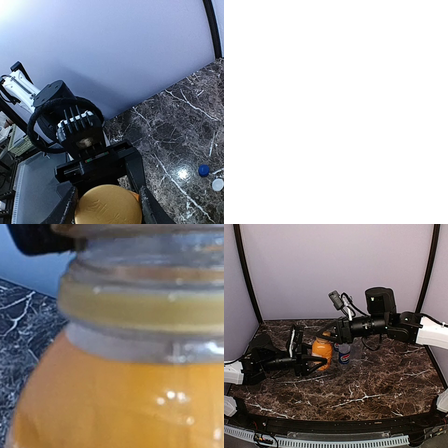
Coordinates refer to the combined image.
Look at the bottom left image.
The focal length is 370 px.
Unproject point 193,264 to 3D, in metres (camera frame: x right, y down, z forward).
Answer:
(0.011, -0.010, 0.050)

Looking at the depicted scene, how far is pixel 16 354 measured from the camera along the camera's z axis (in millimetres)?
569

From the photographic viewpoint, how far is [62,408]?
56mm

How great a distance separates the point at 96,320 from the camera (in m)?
0.054

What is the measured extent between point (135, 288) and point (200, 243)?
0.44 inches

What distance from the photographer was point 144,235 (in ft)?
0.174

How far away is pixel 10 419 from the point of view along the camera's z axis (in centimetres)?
45.3

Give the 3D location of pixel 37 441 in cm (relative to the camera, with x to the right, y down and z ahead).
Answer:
(-1.2, 1.7, 5.7)

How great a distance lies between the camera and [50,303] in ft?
2.421

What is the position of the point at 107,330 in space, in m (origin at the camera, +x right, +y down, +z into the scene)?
(-0.001, -0.001, 0.054)

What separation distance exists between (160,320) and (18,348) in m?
0.555

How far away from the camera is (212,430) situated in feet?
0.165

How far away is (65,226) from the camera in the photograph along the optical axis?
6.6 centimetres

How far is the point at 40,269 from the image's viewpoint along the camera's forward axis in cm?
81.8
